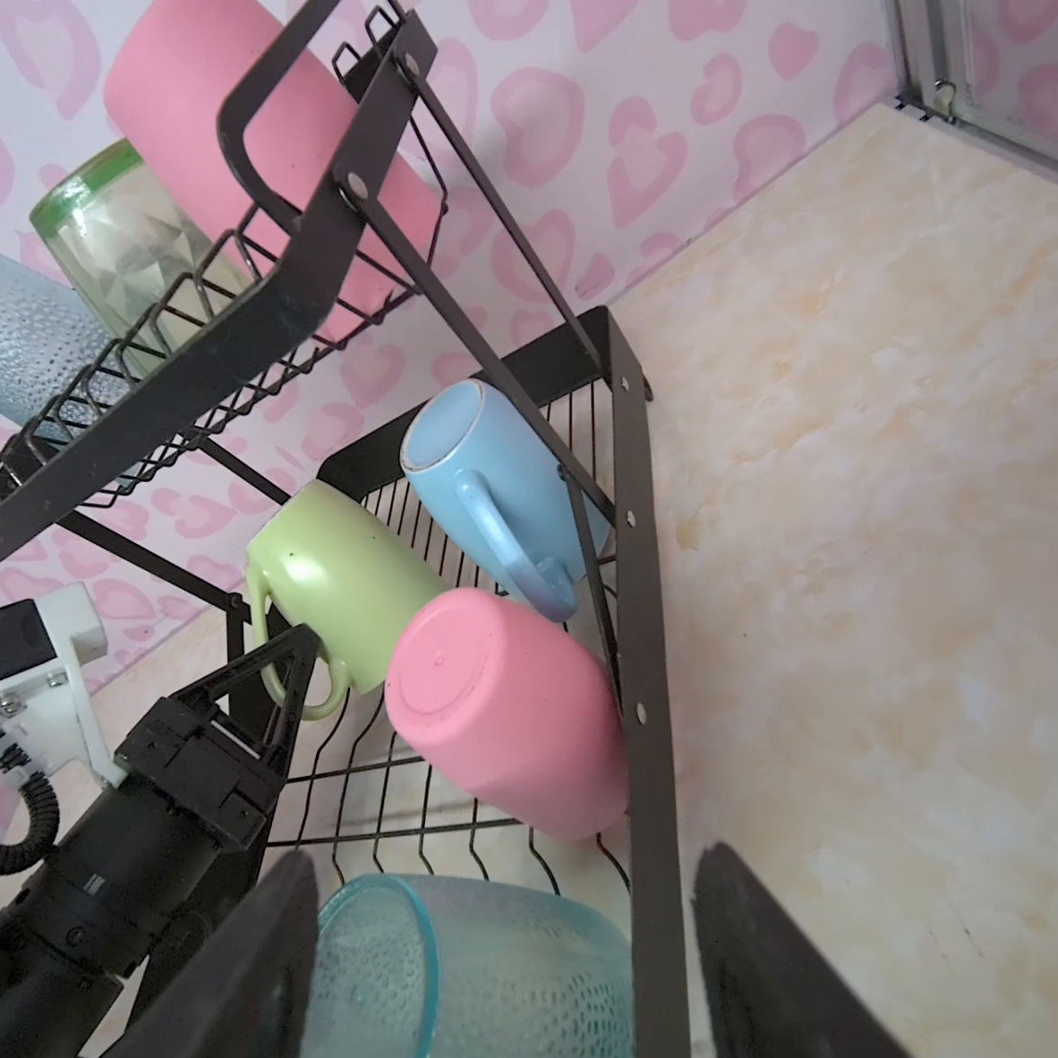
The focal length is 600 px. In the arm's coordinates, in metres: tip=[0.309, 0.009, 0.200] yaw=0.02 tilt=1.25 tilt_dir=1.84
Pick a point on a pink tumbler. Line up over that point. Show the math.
Pink tumbler: pixel (499, 715)
Going straight down, the gripper lands at: (827, 1001)
Error right in the picture ≈ -0.055 m
Error up in the picture ≈ 0.069 m
Picture right, in the arm's axes = (cos(yaw), sin(yaw)) = (cos(0.02), sin(0.02)) = (1.000, 0.020)
Picture up, in the arm's axes = (-sin(yaw), cos(yaw)) = (-0.020, 1.000)
Move = error right × picture right + error up × picture up = -0.055 × (1.000, 0.020) + 0.069 × (-0.020, 1.000) = (-0.056, 0.068) m
Target = tip + move = (0.309, 0.009) + (-0.056, 0.068) = (0.253, 0.077) m
Distance to move = √((-0.056)² + 0.068²) = 0.088 m
Already lined up (within 0.02 m)? 0.088 ≥ 0.02, so no
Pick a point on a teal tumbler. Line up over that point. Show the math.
Teal tumbler: pixel (462, 976)
Going straight down, the gripper lands at: (827, 1001)
Error right in the picture ≈ -0.060 m
Error up in the picture ≈ -0.002 m
Picture right, in the arm's axes = (cos(yaw), sin(yaw)) = (cos(0.02), sin(0.02)) = (1.000, 0.020)
Picture up, in the arm's axes = (-sin(yaw), cos(yaw)) = (-0.020, 1.000)
Move = error right × picture right + error up × picture up = -0.060 × (1.000, 0.020) + (-0.002) × (-0.020, 1.000) = (-0.060, -0.003) m
Target = tip + move = (0.309, 0.009) + (-0.060, -0.003) = (0.249, 0.006) m
Distance to move = √((-0.060)² + (-0.003)²) = 0.060 m
Already lined up (within 0.02 m)? 0.060 ≥ 0.02, so no
